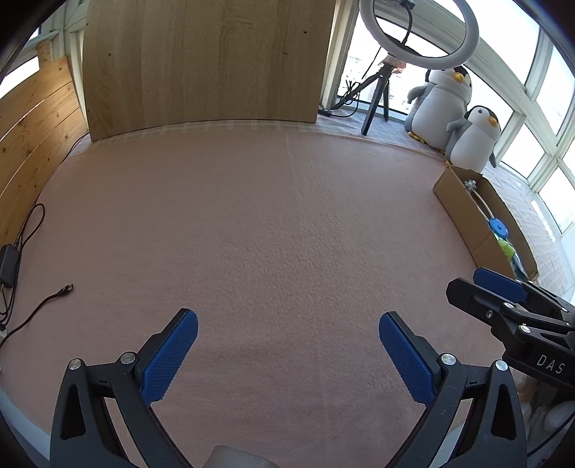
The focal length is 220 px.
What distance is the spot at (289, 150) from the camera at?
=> About 352 mm from the camera.
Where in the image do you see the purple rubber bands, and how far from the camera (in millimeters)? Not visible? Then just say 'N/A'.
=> N/A
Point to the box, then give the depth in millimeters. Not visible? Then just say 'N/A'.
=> (463, 212), 288 mm
